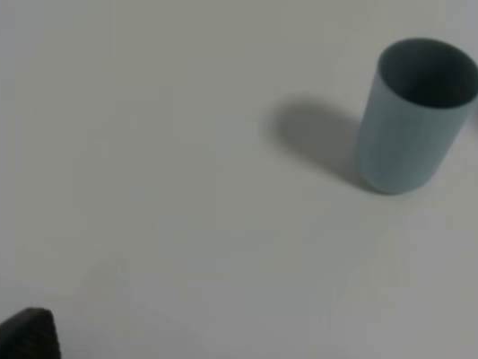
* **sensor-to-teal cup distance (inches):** 14.2
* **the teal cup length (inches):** 4.0
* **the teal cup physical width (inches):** 2.3
